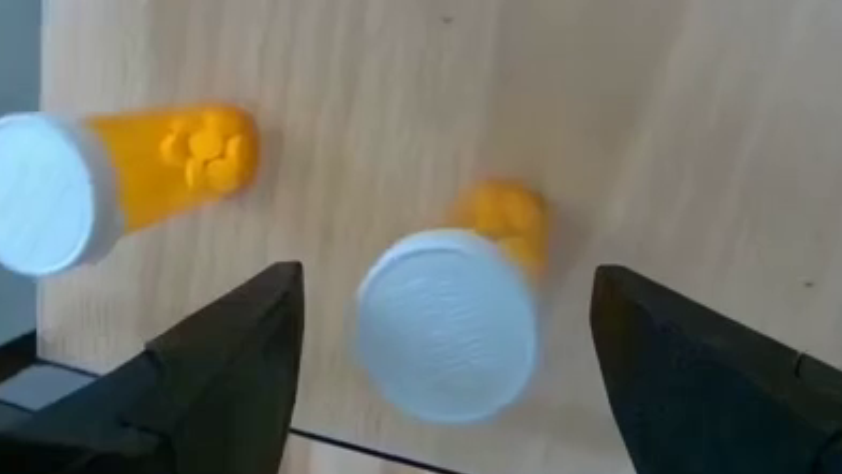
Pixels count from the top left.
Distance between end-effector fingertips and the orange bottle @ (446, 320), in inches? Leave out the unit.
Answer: 0.8
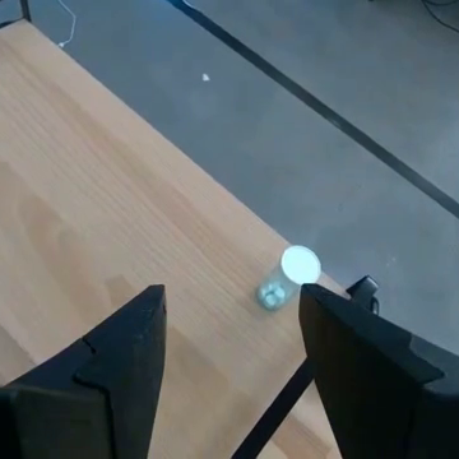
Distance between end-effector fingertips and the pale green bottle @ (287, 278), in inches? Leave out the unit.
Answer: 6.1
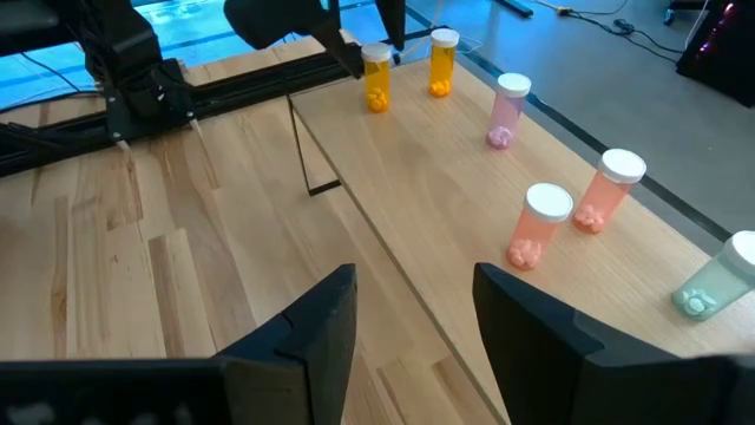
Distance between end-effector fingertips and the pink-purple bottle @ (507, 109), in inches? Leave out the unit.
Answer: 9.9
